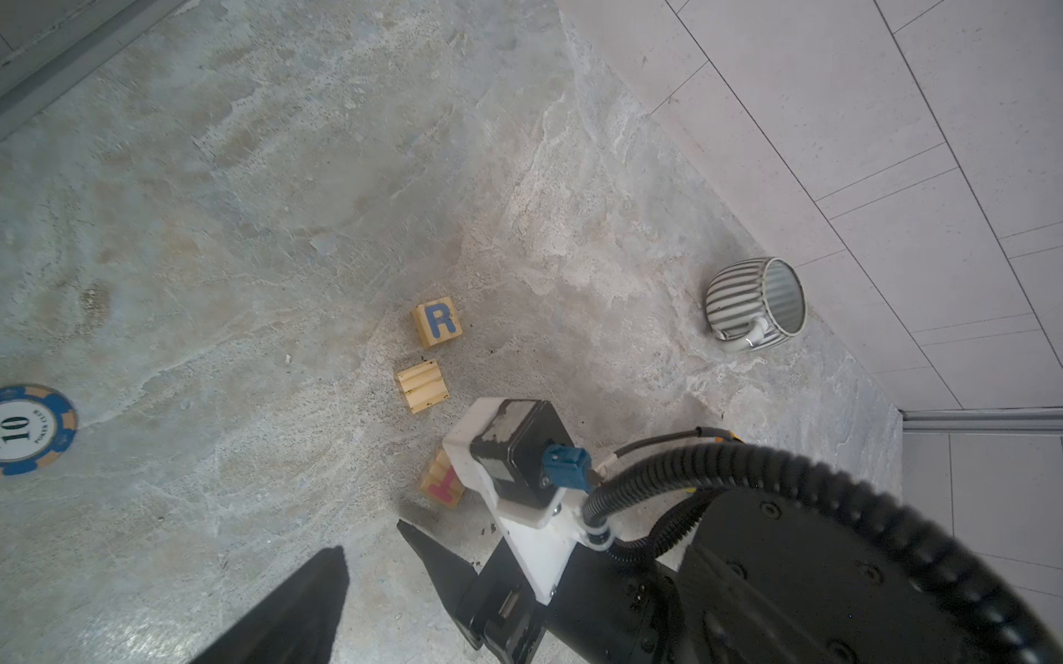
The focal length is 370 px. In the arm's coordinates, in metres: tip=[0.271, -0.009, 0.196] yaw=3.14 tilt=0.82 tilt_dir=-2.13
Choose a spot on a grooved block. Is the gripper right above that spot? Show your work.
Grooved block: at (422, 385)
Where the gripper would land: (371, 488)
Offset right in the image ≈ 0.027 m
Offset up in the image ≈ 0.065 m
Image right, in the arm's axes = (cos(yaw), sin(yaw)) = (cos(3.14), sin(3.14)) = (-1.000, 0.002)
Image up, in the arm's axes = (-sin(yaw), cos(yaw)) = (-0.002, -1.000)
Move = offset right × image right + offset up × image up = 0.027 × (-1.000, 0.002) + 0.065 × (-0.002, -1.000) = (-0.027, -0.065) m
Target = tip + move = (0.271, -0.009) + (-0.027, -0.065) = (0.244, -0.074) m
Distance to move = √((-0.027)² + (-0.065)²) = 0.070 m
Lined up (within 0.02 m)? 0.070 ≥ 0.02, so no
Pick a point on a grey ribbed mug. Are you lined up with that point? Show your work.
Grey ribbed mug: at (754, 298)
Where the gripper would land: (371, 488)
Offset right in the image ≈ 0.369 m
Offset up in the image ≈ 0.166 m
Image right, in the arm's axes = (cos(yaw), sin(yaw)) = (cos(3.14), sin(3.14)) = (-1.000, 0.002)
Image up, in the arm's axes = (-sin(yaw), cos(yaw)) = (-0.002, -1.000)
Move = offset right × image right + offset up × image up = 0.369 × (-1.000, 0.002) + 0.166 × (-0.002, -1.000) = (-0.369, -0.165) m
Target = tip + move = (0.271, -0.009) + (-0.369, -0.165) = (-0.098, -0.174) m
Distance to move = √((-0.369)² + (-0.165)²) = 0.404 m
Lined up (within 0.02 m)? 0.404 ≥ 0.02, so no
